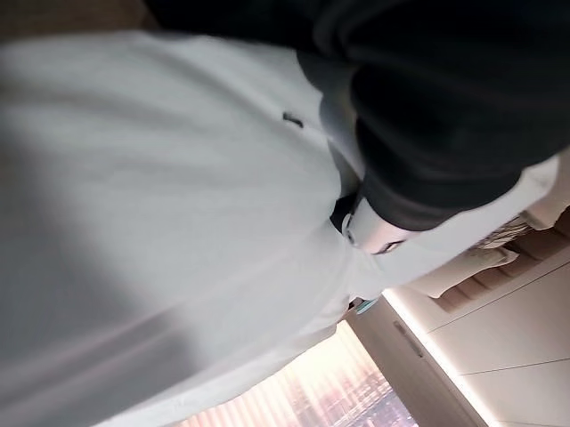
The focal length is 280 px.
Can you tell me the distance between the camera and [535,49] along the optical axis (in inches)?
2.82

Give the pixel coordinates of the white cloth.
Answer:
(177,223)

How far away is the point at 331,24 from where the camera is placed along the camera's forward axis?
0.261 feet

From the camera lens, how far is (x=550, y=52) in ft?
0.234

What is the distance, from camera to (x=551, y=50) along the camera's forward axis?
69 mm

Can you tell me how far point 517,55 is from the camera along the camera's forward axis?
3.34 inches

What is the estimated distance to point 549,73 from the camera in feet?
0.284

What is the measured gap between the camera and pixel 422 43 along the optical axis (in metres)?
0.090
